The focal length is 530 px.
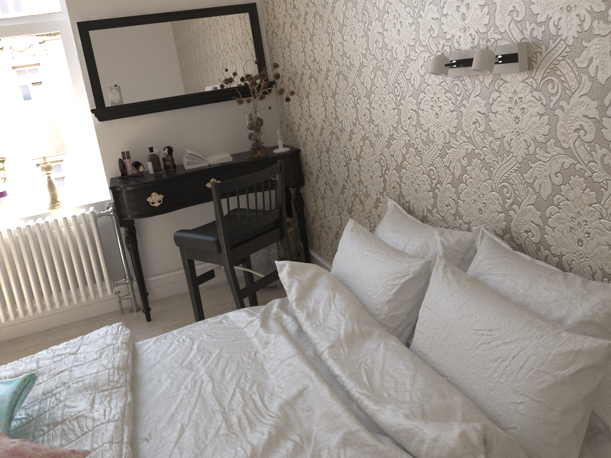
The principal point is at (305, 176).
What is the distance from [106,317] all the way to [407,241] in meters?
2.23

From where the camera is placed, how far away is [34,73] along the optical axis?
3.18 m

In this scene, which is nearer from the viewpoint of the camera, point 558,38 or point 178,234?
point 558,38

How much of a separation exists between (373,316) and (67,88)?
8.37ft

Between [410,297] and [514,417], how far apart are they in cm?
52

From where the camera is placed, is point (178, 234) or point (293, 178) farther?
point (293, 178)

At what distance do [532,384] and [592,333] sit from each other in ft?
0.59

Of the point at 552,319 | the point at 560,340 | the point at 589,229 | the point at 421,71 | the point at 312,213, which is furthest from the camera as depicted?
the point at 312,213

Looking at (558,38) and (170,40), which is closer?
(558,38)

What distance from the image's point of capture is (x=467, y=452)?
2.95ft

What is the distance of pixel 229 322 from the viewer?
180cm

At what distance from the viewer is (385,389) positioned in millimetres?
1213

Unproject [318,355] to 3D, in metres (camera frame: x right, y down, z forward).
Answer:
(0.04, 0.50, 1.47)

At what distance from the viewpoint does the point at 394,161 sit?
206cm

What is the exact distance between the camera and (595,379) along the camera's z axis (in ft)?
3.17

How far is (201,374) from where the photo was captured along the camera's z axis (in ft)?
4.93

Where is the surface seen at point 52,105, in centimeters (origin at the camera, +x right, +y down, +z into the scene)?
(-146, -40, 303)

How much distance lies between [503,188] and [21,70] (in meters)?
2.89

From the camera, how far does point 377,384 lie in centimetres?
124

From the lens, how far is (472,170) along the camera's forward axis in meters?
1.60

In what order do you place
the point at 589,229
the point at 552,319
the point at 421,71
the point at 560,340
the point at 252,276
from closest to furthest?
the point at 560,340 → the point at 552,319 → the point at 589,229 → the point at 421,71 → the point at 252,276

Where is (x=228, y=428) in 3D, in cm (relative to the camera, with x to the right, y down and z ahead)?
(-18, 60, 125)

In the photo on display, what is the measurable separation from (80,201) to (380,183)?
1999mm
